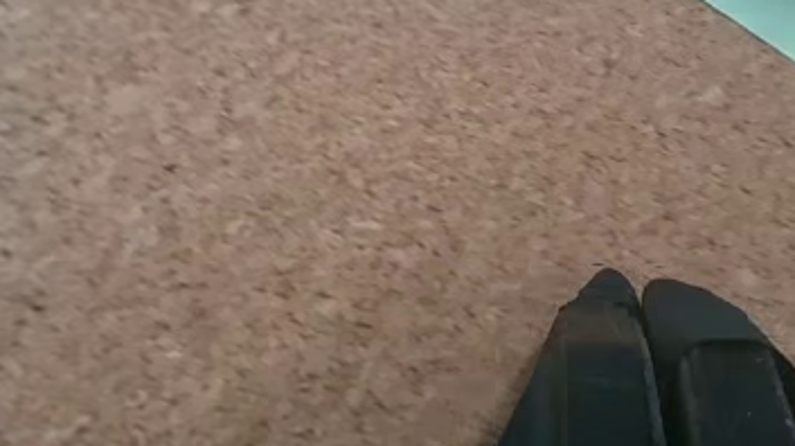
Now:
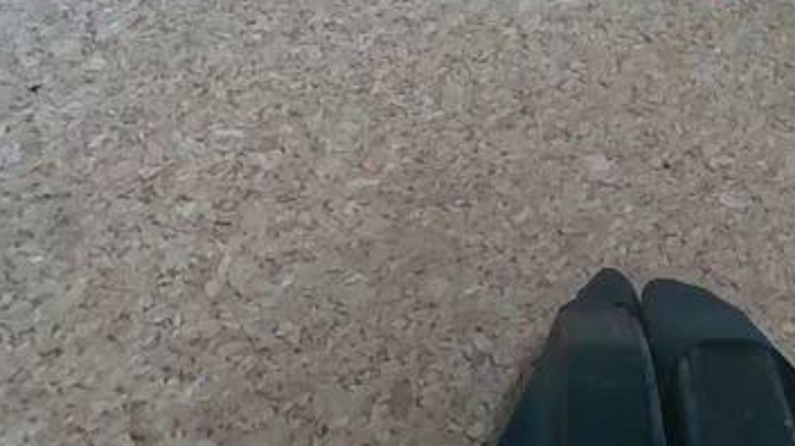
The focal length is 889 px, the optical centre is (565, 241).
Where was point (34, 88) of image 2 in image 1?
[171, 168]
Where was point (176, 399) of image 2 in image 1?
out of view
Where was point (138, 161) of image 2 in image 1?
[274, 251]
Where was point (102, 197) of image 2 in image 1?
[239, 289]
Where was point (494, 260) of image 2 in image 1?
hidden
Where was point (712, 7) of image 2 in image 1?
out of view
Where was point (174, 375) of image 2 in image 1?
out of view
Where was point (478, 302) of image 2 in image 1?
hidden
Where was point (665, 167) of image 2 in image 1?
out of view
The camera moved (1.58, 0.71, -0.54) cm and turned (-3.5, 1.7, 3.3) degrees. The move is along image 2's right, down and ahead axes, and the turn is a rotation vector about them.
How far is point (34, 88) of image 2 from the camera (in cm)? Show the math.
In image 1: (171, 168)
Lens distortion: small
With the camera's turn undone = (171, 168) rotated by (3.5, -1.7, -3.3) degrees = (131, 136)
Shift in x = 131 − 34 = 97 px
Pixels from centre = 131 − 565 = -434 px
Depth = (focal length × move right − pixels from centre × move ahead) ÷ shift = (889 × 1.58 − (-434) × (-0.54)) ÷ 97 = (1404.62 − 234.36) ÷ 97 = 1170.26 ÷ 97 = 12.1 cm
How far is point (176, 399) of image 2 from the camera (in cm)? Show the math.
In image 1: out of view, so can't triangulate
Depth by eye ≈ 9.4 cm
